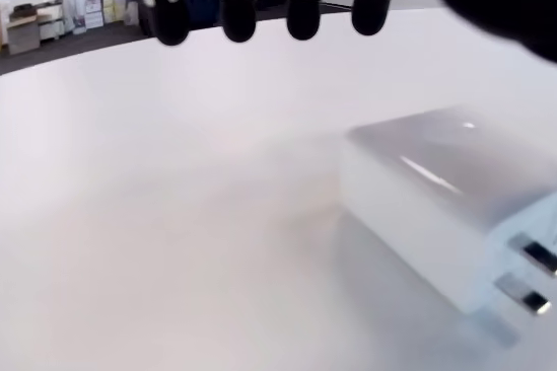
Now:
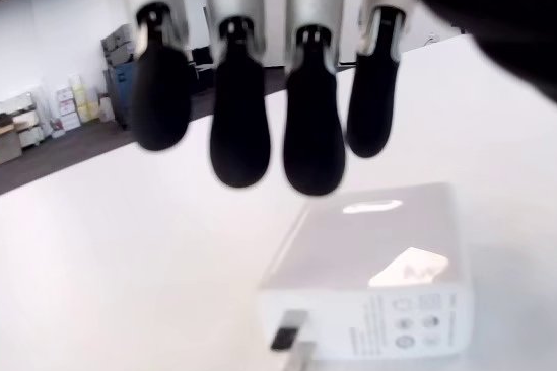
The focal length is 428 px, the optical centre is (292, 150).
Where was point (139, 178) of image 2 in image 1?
[147, 69]
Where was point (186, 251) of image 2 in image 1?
[174, 137]
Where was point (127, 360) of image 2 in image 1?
[87, 229]
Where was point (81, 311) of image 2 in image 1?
[57, 180]
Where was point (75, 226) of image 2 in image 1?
[73, 104]
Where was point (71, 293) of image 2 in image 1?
[52, 162]
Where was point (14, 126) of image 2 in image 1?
[37, 18]
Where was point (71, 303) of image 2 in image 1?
[49, 171]
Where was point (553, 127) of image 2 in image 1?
out of view
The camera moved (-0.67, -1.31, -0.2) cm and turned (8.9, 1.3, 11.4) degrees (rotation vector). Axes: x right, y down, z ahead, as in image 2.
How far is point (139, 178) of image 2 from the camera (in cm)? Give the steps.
Match in image 1: (147, 69)
Lens distortion: too large to triangulate
Depth ≈ 33.4 cm
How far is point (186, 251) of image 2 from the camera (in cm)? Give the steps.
Match in image 1: (174, 137)
Lens distortion: too large to triangulate
Depth ≈ 19.8 cm
